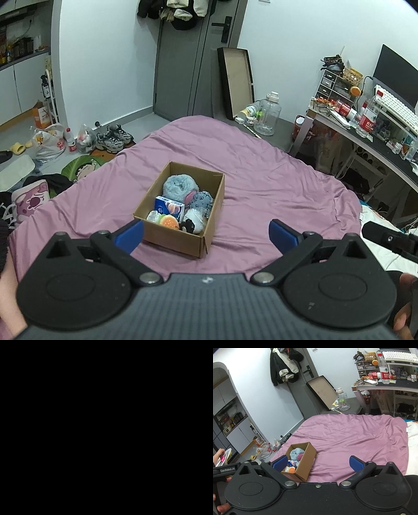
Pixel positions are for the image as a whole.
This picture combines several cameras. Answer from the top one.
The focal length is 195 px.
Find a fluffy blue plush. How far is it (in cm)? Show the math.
Position in the image: (179, 185)
Endpoints: (164, 182), (192, 191)
Apparent size = √((192 - 164)² + (191 - 182)²) = 29 px
Actual size ≈ 7.2 cm
Distance from the camera = focal length · actual size / apparent size = 195 · 7.2 / 29 = 48.4 cm
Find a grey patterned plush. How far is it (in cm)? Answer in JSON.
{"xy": [202, 200], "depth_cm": 47.4}
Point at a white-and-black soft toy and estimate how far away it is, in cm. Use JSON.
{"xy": [194, 222], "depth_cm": 41.2}
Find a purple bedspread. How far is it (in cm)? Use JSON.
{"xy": [261, 183], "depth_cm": 61.9}
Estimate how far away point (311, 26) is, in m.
0.76
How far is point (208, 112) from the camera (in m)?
1.49
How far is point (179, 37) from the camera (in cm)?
126.9
